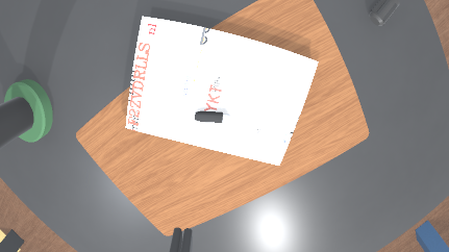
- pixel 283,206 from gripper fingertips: 26.2 cm
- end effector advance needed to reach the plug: 16.8 cm
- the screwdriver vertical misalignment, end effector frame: up by 13.0 cm
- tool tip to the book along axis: 17.6 cm
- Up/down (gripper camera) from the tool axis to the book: up
